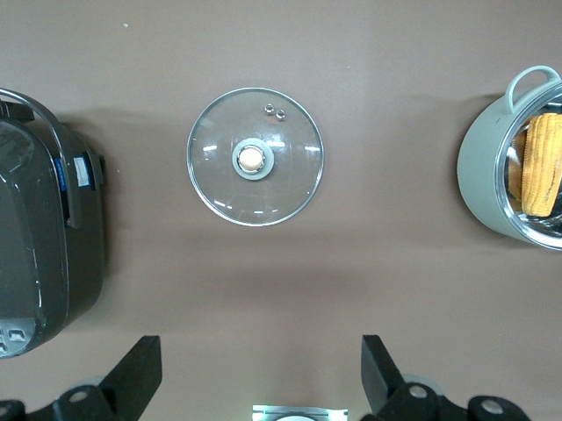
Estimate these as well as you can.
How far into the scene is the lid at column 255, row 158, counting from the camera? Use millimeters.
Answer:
Approximately 539 mm.
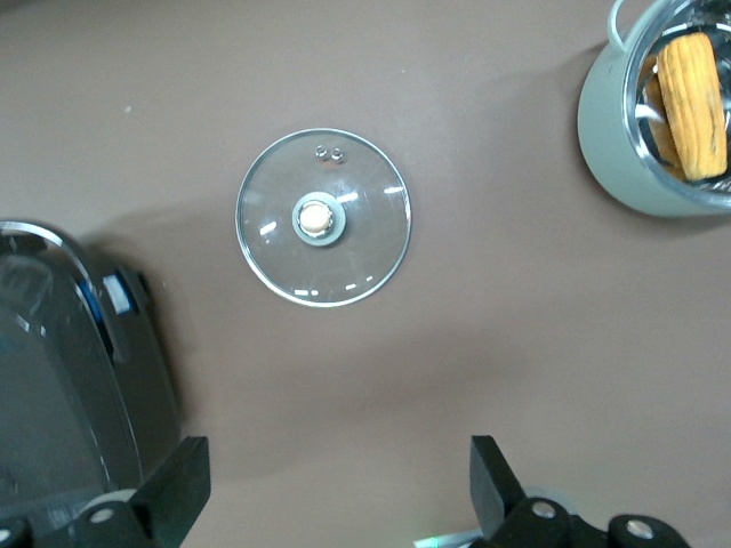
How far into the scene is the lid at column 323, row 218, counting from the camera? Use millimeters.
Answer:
Approximately 545 mm.
